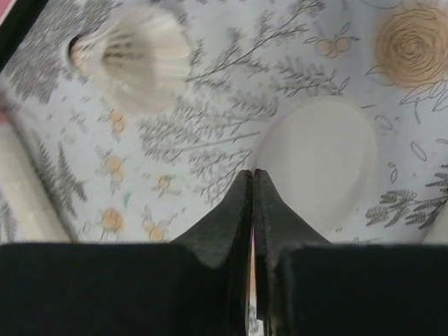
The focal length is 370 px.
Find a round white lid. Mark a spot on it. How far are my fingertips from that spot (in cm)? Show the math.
Where the fingertips would meet: pixel (253, 179), depth ≈ 14.9 cm
Round white lid: pixel (314, 151), depth ≈ 22.0 cm
Ahead = object depth - fingertip depth = 22.0 - 14.9 = 7.1 cm
Right of the fingertips ≈ 3.6 cm
Down from the fingertips ≈ -0.8 cm
Distance = √(ahead² + right² + down²) = √(7.1² + 3.6² + (-0.8)²) = 8.0 cm
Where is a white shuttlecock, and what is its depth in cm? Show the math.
Position in the image: (131, 56)
Edges: (108, 19), (170, 105)
Size in the image = √((170 - 108)² + (105 - 19)²) = 106 px
Real size ≈ 6.2 cm
Distance from the camera = focal length × real size / size in the image = 370 × 6.2 / 106 = 21.6 cm
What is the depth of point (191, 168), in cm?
25.1
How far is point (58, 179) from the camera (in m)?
0.287
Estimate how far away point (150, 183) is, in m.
0.262
